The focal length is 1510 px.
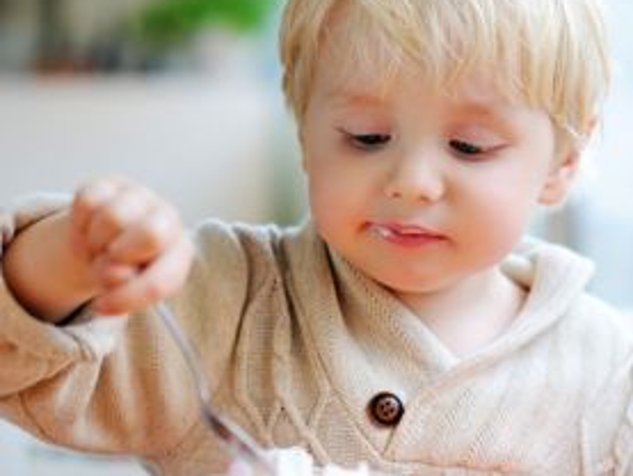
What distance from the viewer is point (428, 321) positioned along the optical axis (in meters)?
1.01

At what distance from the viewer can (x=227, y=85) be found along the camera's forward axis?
5.70 m

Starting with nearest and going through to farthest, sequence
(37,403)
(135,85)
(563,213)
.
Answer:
1. (37,403)
2. (563,213)
3. (135,85)

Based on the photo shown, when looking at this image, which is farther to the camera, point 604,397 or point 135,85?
point 135,85

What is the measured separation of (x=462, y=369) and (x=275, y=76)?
507cm

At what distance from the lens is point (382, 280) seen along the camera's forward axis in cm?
96

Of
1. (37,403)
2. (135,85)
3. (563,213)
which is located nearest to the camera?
(37,403)

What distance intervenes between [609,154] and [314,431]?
225 cm

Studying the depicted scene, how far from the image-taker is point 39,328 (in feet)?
2.69

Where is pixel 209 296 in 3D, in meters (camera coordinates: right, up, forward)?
(-0.07, -0.04, 0.99)

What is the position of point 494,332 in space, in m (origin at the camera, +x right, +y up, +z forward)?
(0.12, -0.06, 1.02)

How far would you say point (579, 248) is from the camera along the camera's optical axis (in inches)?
120

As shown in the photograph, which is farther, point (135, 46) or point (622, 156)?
point (135, 46)

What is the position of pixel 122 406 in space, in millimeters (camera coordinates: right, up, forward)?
(-120, -104, 933)

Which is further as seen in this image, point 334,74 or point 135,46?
point 135,46

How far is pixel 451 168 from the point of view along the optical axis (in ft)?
2.99

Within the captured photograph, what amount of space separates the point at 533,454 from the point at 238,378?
0.20 metres

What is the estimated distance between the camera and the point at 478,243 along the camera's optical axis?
3.05ft

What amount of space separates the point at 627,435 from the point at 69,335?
15.4 inches

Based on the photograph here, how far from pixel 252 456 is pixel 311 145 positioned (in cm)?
23

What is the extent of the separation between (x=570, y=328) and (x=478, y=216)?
151 mm

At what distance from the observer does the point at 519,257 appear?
3.54 feet

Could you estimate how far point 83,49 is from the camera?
6.27m
